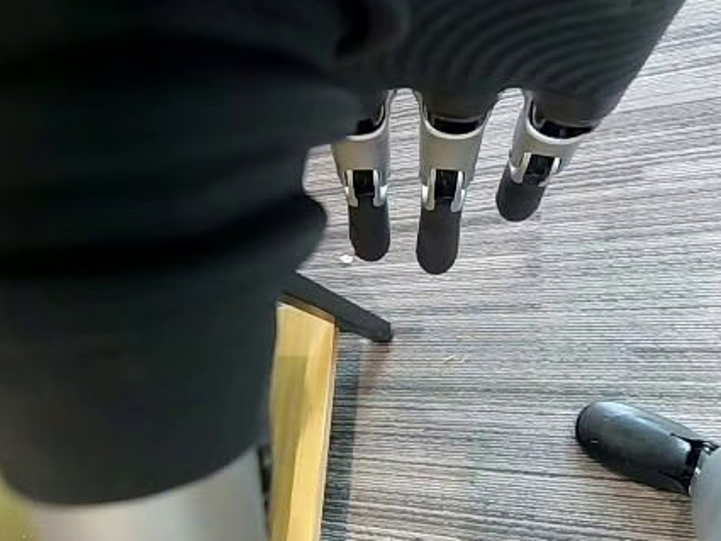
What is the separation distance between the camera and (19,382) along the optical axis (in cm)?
5.1

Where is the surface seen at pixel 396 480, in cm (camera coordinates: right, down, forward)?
(4.1, 24.0, 58.1)

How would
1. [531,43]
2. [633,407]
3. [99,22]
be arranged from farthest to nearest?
[633,407] > [531,43] > [99,22]

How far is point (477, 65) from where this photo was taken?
0.071m

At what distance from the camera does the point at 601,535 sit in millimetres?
479

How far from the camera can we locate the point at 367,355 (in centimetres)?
64.0

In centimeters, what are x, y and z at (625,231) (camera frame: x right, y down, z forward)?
(29.2, -4.3, 54.4)

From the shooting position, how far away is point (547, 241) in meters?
0.578

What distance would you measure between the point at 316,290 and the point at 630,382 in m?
0.331

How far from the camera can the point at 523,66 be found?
0.072 metres

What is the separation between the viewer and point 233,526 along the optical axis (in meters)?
0.063

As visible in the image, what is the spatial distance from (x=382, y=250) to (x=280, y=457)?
1.338 ft

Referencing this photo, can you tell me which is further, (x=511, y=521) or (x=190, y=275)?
(x=511, y=521)

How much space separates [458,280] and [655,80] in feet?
1.077

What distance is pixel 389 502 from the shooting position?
1.892ft

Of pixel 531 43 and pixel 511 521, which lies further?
pixel 511 521

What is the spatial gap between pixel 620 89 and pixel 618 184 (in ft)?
1.763

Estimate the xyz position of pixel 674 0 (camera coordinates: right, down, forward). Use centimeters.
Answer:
(3.9, -3.3, 6.0)

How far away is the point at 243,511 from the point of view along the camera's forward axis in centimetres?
6.4

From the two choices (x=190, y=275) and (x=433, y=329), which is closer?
(x=190, y=275)

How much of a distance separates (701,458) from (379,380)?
1.115 ft

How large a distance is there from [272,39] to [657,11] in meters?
0.048

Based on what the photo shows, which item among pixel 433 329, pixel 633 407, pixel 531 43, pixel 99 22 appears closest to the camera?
pixel 99 22
